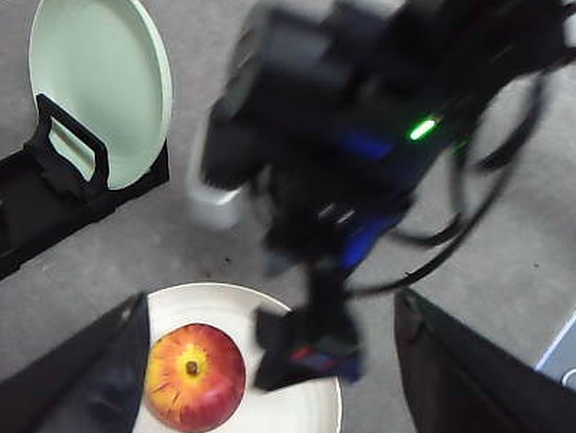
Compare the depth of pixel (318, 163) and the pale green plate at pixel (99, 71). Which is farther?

pale green plate at pixel (99, 71)

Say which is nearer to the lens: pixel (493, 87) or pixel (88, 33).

pixel (493, 87)

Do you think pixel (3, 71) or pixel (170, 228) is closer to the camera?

pixel (170, 228)

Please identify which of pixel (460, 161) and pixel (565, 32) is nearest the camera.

pixel (565, 32)

